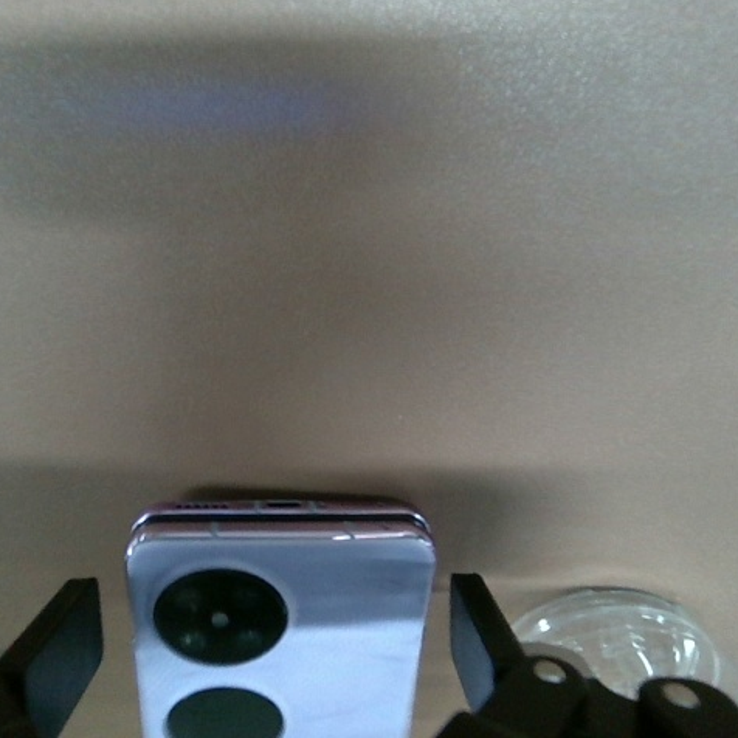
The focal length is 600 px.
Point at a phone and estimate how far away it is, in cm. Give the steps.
Pixel: (273, 616)
Edges: (134, 618), (424, 618)
Apparent size = 424 − 134 = 290 px
Physical size ≈ 7.1 cm
Distance from the camera = focal length × physical size ÷ apparent size = 600 × 7.1 ÷ 290 = 14.7 cm
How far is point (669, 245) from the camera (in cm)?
12.1
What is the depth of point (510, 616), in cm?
16.7
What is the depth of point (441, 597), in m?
0.166
